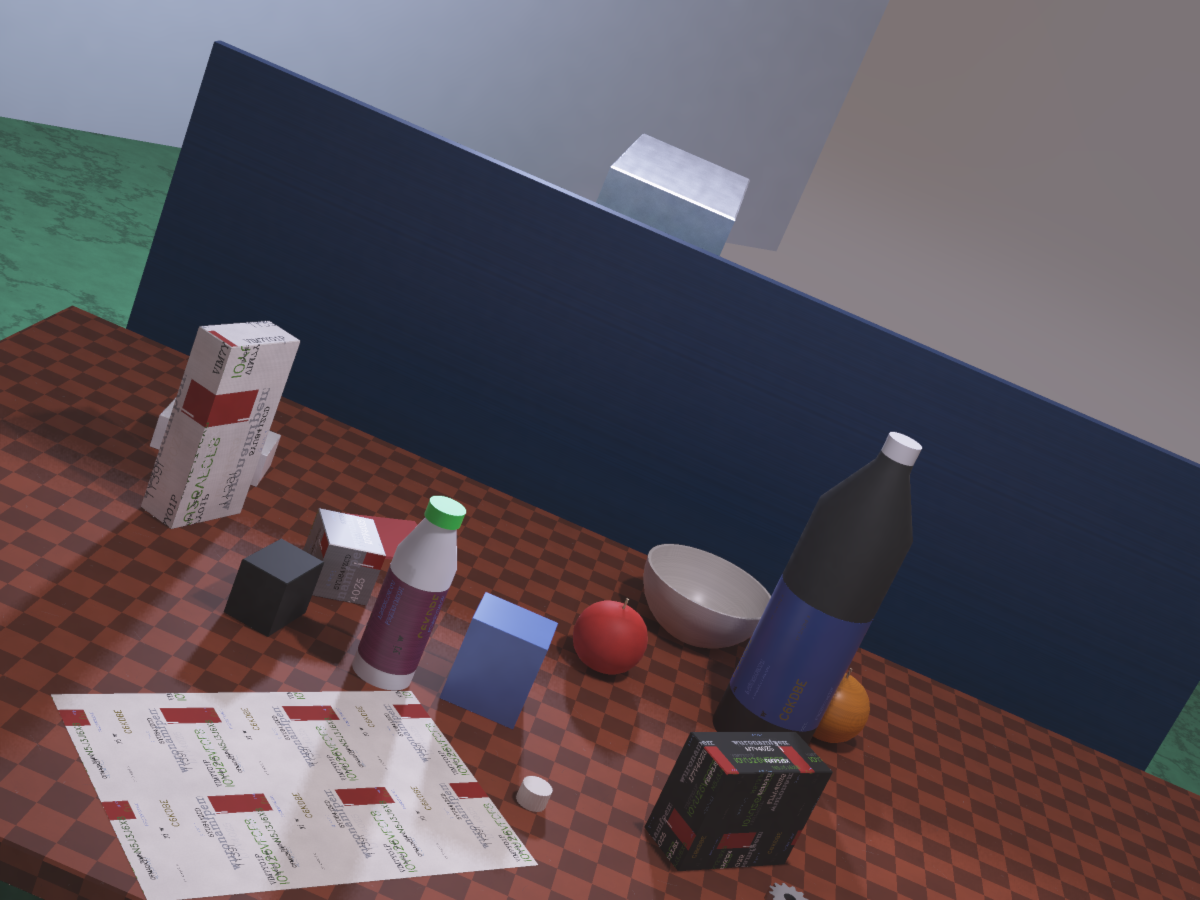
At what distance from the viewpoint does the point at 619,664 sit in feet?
4.725

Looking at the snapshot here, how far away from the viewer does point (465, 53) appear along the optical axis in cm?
533.2

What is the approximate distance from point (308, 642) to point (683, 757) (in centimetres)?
32.2

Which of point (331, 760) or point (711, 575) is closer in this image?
point (331, 760)

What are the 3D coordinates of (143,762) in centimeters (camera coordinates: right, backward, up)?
(-31.0, -109.6, -21.2)

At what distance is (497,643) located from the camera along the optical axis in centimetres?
129.7

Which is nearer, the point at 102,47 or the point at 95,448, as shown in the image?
the point at 95,448

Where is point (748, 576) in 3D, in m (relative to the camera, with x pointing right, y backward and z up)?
(0.151, -1.648, -0.129)

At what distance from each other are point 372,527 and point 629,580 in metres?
0.343

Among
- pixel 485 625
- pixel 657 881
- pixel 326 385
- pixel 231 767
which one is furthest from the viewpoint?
pixel 326 385

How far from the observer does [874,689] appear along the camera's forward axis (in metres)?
1.665

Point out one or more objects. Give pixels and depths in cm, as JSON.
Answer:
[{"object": "bottle", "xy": [825, 599], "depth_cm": 137.5}, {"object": "cap", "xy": [534, 793], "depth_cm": 121.8}]

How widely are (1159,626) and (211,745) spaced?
1.226 metres

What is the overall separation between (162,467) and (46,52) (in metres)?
3.417

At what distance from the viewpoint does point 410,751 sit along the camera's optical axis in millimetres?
1233

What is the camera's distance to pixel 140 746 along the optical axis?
1.110 m

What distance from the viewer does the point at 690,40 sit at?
5.960 metres

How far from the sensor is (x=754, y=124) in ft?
21.078
